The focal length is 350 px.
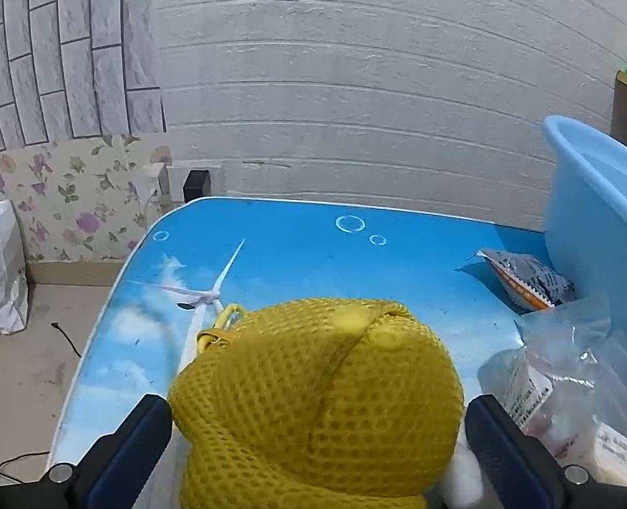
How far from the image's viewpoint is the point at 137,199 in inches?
27.20

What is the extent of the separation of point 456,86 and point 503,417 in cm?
59.8

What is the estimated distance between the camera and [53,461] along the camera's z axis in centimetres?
10.2

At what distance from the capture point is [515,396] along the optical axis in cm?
11.6

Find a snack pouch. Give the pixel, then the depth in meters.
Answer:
[527,281], 0.172 meters

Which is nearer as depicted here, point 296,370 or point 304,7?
point 296,370

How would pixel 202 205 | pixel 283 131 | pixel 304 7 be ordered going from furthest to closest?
pixel 283 131, pixel 304 7, pixel 202 205

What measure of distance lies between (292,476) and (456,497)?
48 millimetres

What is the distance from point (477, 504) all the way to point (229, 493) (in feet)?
0.227

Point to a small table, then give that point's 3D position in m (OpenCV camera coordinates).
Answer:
(292, 252), at (-0.012, -0.001, 0.212)

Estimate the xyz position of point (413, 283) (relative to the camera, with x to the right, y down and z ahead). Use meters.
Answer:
(0.058, 0.016, 0.199)

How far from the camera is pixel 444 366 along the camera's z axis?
0.287 ft

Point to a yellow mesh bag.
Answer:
(315, 418)

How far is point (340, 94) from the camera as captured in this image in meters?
0.557

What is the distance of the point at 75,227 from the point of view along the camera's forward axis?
73.1cm

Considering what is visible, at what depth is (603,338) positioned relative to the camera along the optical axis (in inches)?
4.20

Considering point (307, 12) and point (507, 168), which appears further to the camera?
point (507, 168)

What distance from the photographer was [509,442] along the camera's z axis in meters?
0.069

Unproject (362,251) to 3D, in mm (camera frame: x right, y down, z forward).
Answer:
(30, -2, 216)

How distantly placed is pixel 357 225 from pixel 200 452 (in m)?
0.183
